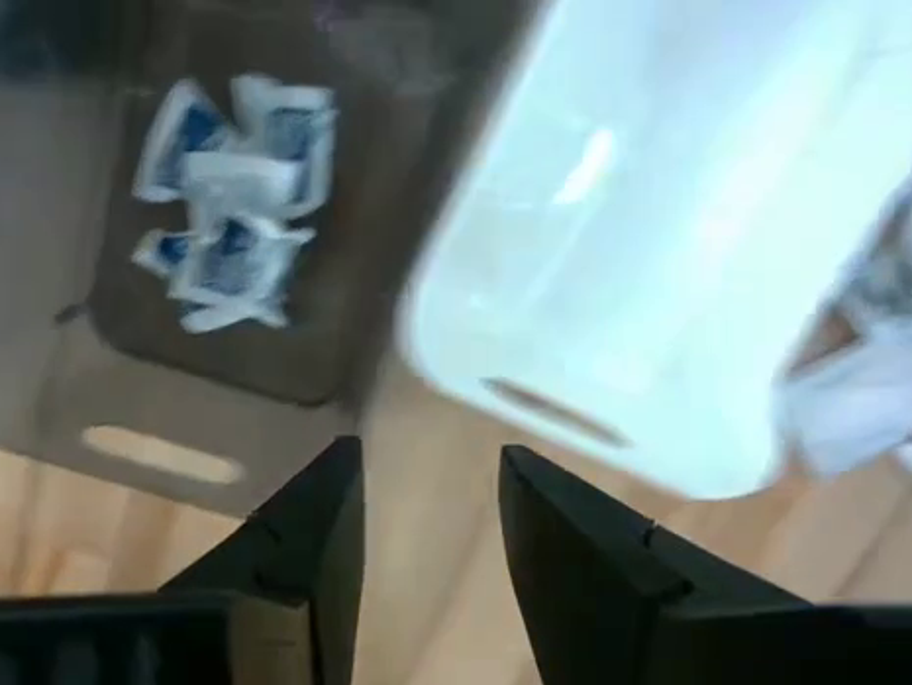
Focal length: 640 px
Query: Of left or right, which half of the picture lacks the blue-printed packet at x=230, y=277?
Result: Right.
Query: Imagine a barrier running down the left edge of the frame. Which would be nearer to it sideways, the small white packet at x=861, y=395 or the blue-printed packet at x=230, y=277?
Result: The blue-printed packet.
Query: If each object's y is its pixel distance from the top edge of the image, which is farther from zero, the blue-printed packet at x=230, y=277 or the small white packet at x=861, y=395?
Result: The small white packet.
